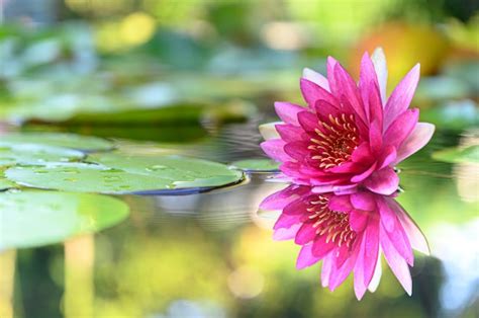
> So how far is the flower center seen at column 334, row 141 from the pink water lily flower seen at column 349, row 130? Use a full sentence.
The Euclidean distance from the flower center seen at column 334, row 141 to the pink water lily flower seen at column 349, row 130 measures 1.2 cm.
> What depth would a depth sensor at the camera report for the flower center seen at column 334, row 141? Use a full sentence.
The flower center seen at column 334, row 141 has a depth from the camera of 76.0 cm.
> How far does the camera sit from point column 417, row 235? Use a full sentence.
The z-distance from the camera to point column 417, row 235 is 70.0 cm.
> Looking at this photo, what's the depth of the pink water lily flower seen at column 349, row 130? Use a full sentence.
The estimated depth of the pink water lily flower seen at column 349, row 130 from the camera is 75.9 cm.
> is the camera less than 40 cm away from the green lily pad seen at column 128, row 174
no
